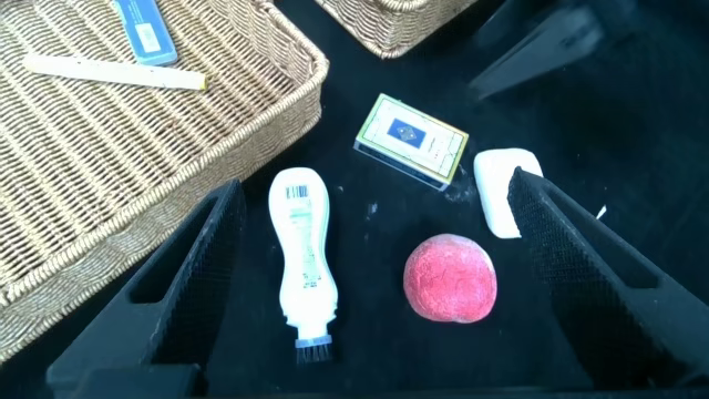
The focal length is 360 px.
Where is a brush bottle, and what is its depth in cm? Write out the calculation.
Pixel: (301, 261)
Edges: (295, 167), (314, 346)
Span in pixels = sqrt((314 - 295)^2 + (346 - 167)^2) = 180 px
Real span: about 13.7 cm
Distance = focal length * real span / span in pixels = 360 * 13.7 / 180 = 27.4 cm
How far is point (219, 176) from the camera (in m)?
0.283
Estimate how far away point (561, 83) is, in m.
0.419
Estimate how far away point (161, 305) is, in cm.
7.4
